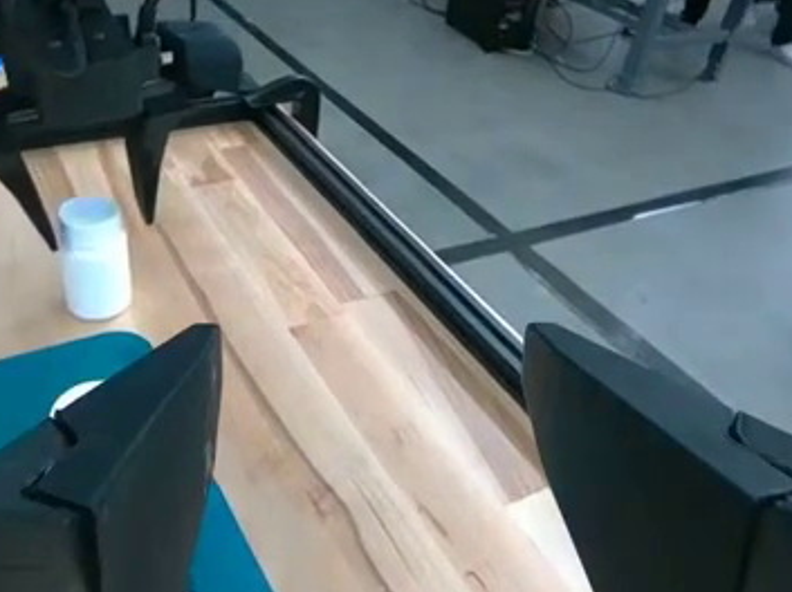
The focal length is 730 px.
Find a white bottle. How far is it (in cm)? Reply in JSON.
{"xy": [93, 227], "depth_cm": 41.8}
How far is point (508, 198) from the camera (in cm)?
241.2
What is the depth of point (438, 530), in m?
0.353
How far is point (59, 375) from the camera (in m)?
0.343
